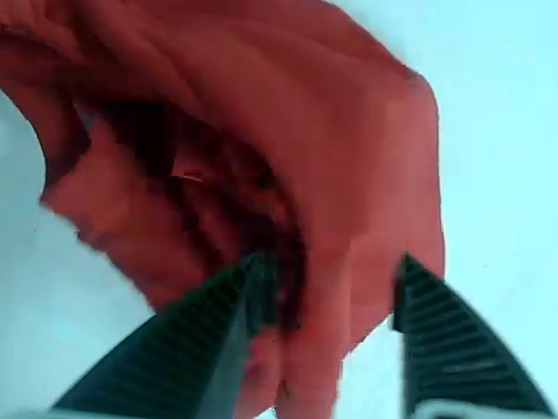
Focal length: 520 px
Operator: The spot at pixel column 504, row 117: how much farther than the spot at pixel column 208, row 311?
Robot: ~0.115 meters.
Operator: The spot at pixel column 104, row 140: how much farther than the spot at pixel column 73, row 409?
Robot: ~0.109 meters.
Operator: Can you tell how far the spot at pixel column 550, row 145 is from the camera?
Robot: ~0.230 meters.
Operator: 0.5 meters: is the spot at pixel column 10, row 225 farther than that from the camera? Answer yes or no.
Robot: No.
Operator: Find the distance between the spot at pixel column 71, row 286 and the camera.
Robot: ~0.230 meters.
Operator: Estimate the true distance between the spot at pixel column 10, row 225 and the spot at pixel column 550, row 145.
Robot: ~0.236 meters.
